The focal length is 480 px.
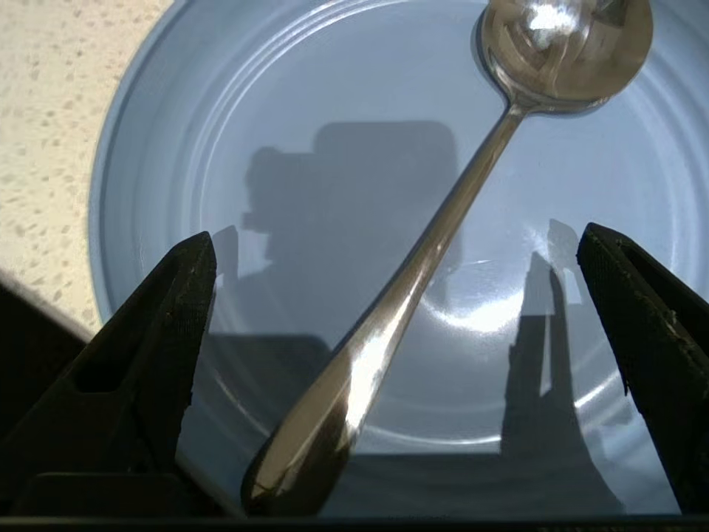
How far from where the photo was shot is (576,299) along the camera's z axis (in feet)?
0.462

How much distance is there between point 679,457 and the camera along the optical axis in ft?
0.267

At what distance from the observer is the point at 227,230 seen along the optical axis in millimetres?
148

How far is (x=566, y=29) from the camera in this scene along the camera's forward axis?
0.145 metres

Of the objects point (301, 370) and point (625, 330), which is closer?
point (625, 330)

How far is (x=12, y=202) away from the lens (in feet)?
0.526

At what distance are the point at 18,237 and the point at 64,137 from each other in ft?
0.123

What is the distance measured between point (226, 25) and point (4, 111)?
0.290 feet

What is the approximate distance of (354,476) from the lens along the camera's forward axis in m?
0.129

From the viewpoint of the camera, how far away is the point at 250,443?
12.9cm

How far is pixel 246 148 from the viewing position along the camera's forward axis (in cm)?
15.3

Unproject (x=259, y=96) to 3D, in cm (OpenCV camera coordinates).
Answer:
(-3.1, -5.5, 15.6)

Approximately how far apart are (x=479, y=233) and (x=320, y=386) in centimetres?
6.6

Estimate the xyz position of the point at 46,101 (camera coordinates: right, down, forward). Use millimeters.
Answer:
(-109, -58, 170)

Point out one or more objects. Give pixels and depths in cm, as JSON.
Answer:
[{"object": "light-blue plate", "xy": [696, 221], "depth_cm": 14.2}, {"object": "metal spoon", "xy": [444, 221], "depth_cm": 14.3}]

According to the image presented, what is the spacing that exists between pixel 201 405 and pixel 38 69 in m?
0.138

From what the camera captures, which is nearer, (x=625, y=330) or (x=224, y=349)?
(x=625, y=330)
